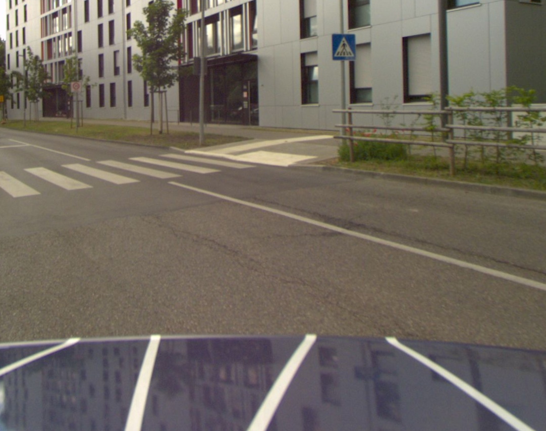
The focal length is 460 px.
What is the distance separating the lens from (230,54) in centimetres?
2371

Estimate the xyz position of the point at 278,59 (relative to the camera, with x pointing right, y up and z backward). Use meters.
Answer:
(0.25, 6.98, -20.69)

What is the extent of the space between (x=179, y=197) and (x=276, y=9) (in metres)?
15.3

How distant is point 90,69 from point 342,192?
38.9m

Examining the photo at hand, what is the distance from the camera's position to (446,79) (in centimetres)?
1499

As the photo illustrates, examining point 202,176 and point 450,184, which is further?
point 202,176

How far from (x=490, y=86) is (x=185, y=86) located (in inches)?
727

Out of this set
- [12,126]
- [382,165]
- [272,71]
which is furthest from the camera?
[12,126]

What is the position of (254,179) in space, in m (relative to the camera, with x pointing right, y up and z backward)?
(-0.44, 0.72, -9.75)

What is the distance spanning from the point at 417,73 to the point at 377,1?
289 centimetres

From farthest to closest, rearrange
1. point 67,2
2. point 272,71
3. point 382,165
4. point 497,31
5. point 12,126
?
point 67,2, point 12,126, point 272,71, point 497,31, point 382,165

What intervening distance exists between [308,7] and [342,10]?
2.20 metres

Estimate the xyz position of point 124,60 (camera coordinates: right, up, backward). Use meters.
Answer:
(-12.52, 12.75, -36.06)

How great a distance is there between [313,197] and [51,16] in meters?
49.4

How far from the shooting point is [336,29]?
17763mm

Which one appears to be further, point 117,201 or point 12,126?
point 12,126

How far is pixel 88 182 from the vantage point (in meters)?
9.58

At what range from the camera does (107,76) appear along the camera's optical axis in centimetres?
3821

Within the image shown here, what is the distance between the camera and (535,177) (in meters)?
9.01

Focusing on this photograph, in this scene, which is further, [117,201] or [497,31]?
[497,31]

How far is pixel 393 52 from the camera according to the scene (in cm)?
1616

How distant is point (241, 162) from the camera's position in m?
12.4

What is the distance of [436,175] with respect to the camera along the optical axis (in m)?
9.19
